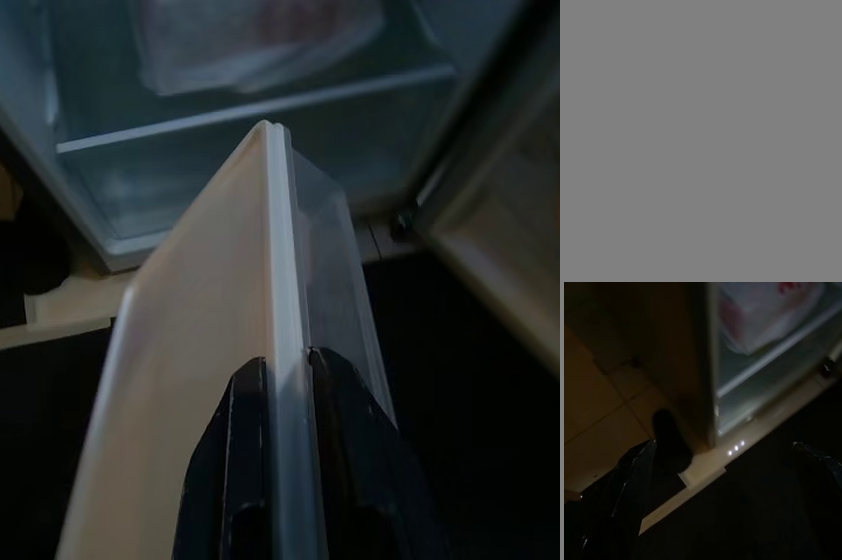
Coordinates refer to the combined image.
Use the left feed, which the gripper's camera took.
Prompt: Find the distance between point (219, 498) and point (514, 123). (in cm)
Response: 48.6 cm

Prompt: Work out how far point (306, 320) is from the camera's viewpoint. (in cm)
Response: Close to 11.5 cm.

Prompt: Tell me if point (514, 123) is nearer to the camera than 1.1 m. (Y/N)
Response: Y

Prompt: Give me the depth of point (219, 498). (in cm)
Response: About 7.0 cm from the camera.

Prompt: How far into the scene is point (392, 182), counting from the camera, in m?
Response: About 0.698 m.

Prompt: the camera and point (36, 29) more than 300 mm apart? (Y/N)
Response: Y

